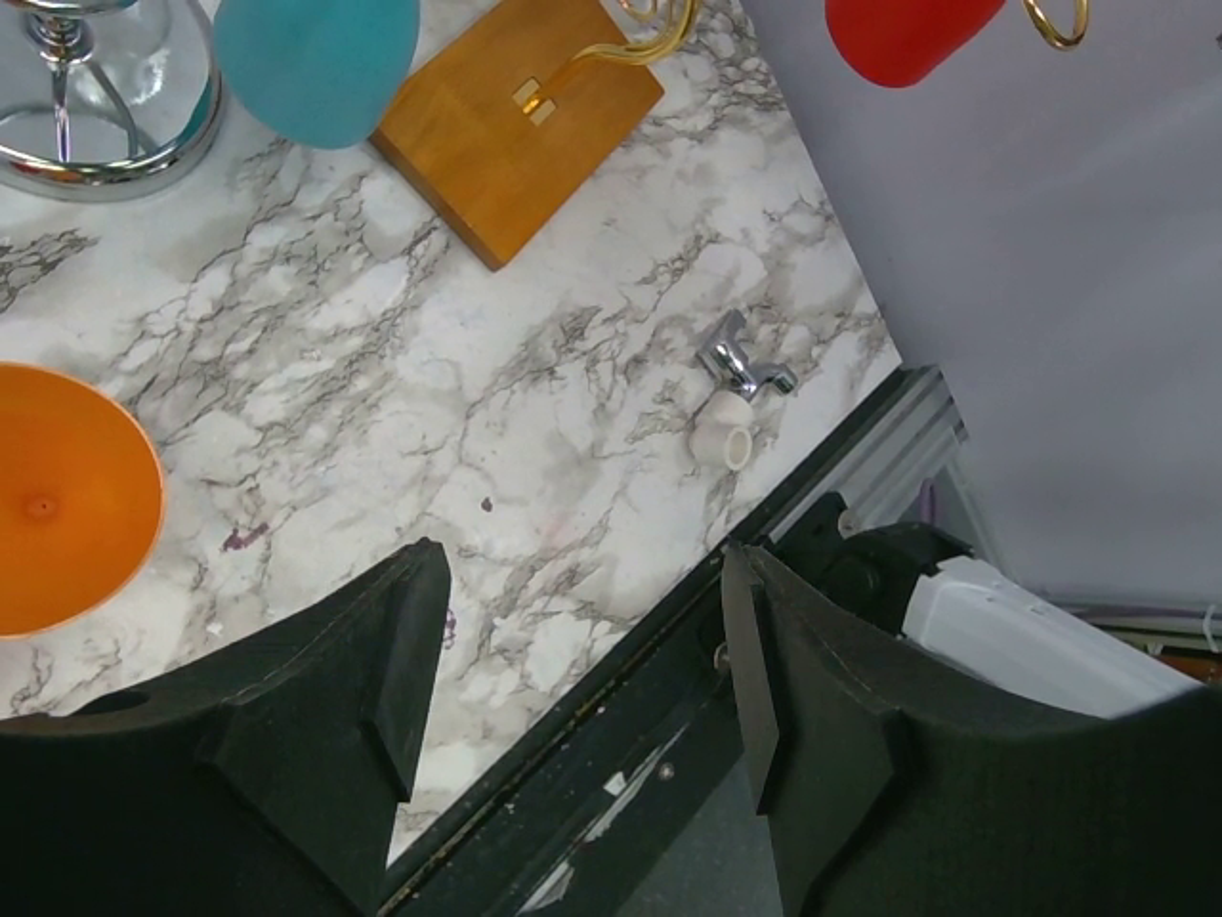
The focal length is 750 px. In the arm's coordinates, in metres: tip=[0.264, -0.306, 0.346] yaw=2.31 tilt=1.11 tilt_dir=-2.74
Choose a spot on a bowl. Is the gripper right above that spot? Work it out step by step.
Bowl: pixel (83, 482)
Going straight down, the gripper lands at: (276, 565)
Gap right in the picture ~ -0.092 m
Gap up in the picture ~ 0.035 m
Picture right, in the arm's axes = (cos(yaw), sin(yaw)) = (cos(2.31), sin(2.31)) = (-0.674, 0.739)
Picture up, in the arm's axes = (-sin(yaw), cos(yaw)) = (-0.739, -0.674)
Move = gap right * picture right + gap up * picture up = -0.092 * (-0.674, 0.739) + 0.035 * (-0.739, -0.674) = (0.036, -0.092) m
New position = tip + move = (0.264, -0.306) + (0.036, -0.092) = (0.300, -0.398) m
Distance to move = sqrt(0.036**2 + (-0.092)**2) = 0.099 m
Lined up (within 0.02 m)? 0.099 >= 0.02, so no
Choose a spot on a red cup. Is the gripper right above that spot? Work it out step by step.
Red cup: pixel (892, 39)
Going straight down, the gripper lands at: (276, 565)
Gap right in the picture ~ 0.251 m
Gap up in the picture ~ 0.284 m
Picture right, in the arm's axes = (cos(yaw), sin(yaw)) = (cos(2.31), sin(2.31)) = (-0.674, 0.739)
Picture up, in the arm's axes = (-sin(yaw), cos(yaw)) = (-0.739, -0.674)
Move = gap right * picture right + gap up * picture up = 0.251 * (-0.674, 0.739) + 0.284 * (-0.739, -0.674) = (-0.379, -0.006) m
New position = tip + move = (0.264, -0.306) + (-0.379, -0.006) = (-0.115, -0.312) m
Distance to move = sqrt((-0.379)**2 + (-0.006)**2) = 0.379 m
Lined up (within 0.02 m)? 0.379 >= 0.02, so no
